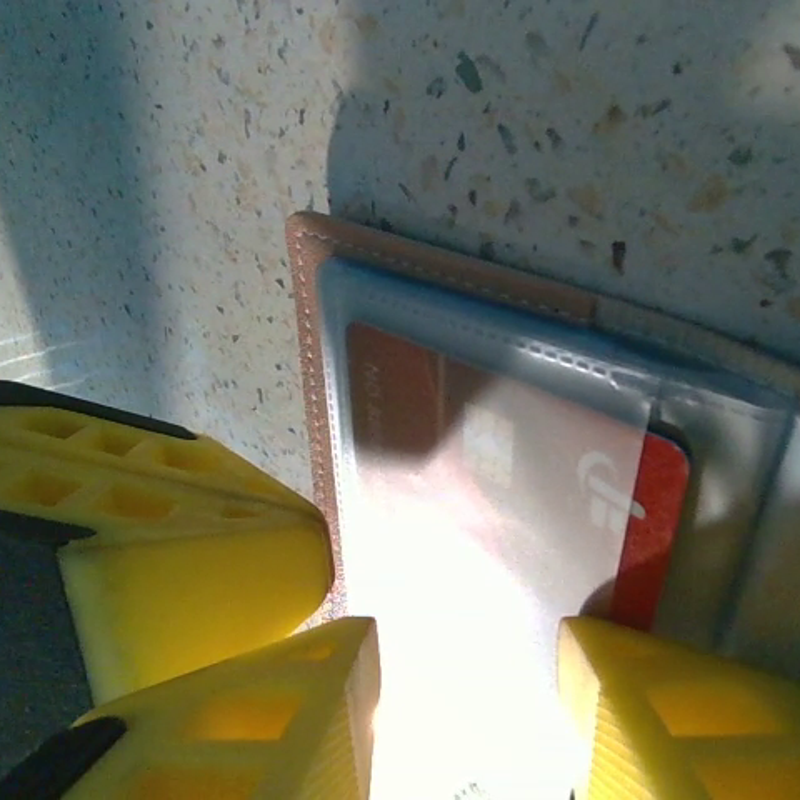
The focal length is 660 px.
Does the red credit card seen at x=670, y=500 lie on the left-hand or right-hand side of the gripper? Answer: right
